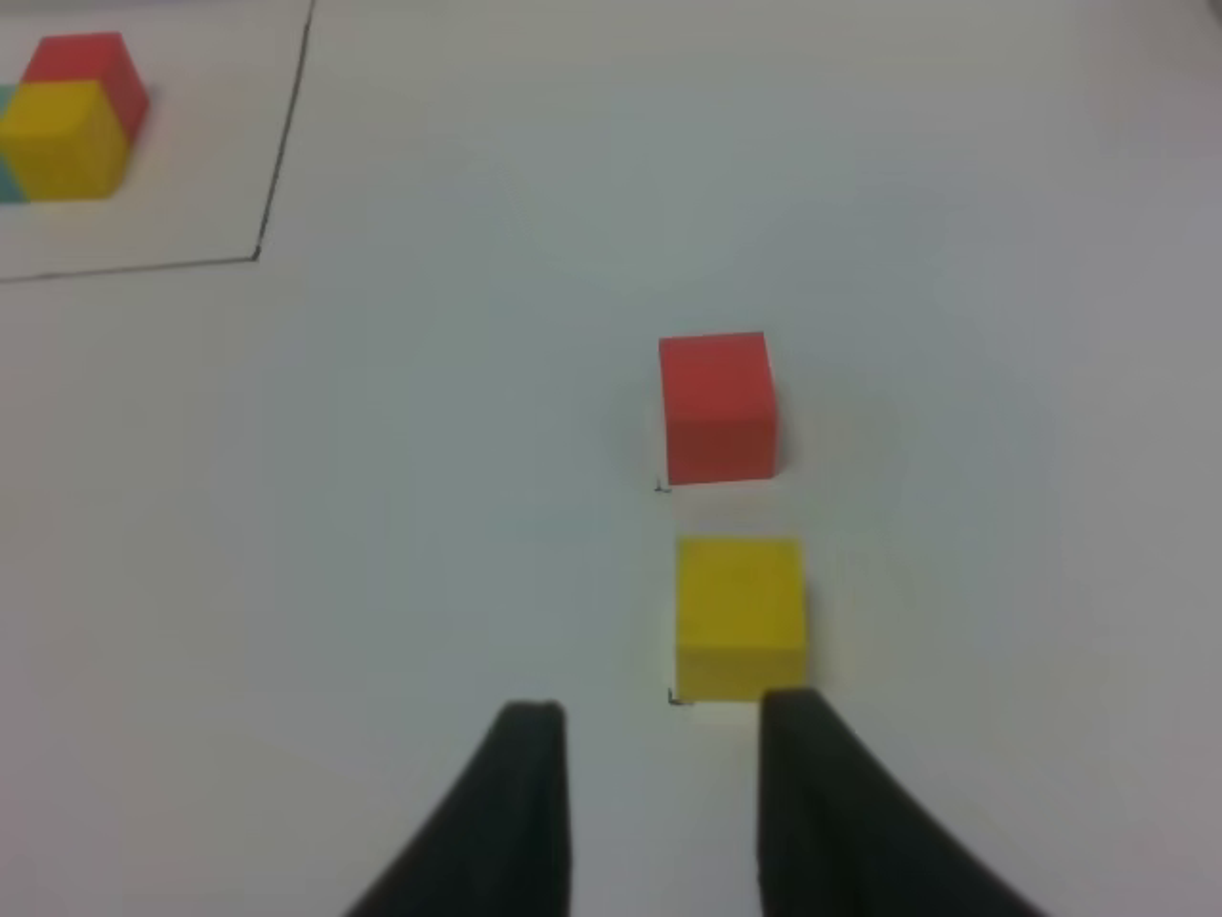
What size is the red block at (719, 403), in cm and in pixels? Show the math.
True size ≈ 5.5 cm
Edges: (715, 335), (725, 479)
Size in the image = √((725 - 715)² + (479 - 335)²) = 144 px
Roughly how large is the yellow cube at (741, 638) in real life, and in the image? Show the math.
True size ≈ 5.3 cm
Edges: (741, 539), (741, 700)
Size in the image = 700 - 539 = 161 px
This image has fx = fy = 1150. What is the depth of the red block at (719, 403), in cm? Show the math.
Distance from the camera = focal length × true size / size in the image = 1150 × 5.5 / 144 = 43.9 cm
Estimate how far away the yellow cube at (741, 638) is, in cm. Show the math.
Distance from the camera = focal length × true size / size in the image = 1150 × 5.3 / 161 = 37.9 cm
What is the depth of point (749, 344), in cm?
42.7
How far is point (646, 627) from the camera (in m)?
0.400
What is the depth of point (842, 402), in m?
0.460
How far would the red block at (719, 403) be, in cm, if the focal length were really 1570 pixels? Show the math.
Distance from the camera = focal length × true size / size in the image = 1570 × 5.5 / 144 = 60.0 cm
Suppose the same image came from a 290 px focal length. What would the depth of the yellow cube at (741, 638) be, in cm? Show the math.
Distance from the camera = focal length × true size / size in the image = 290 × 5.3 / 161 = 9.5 cm
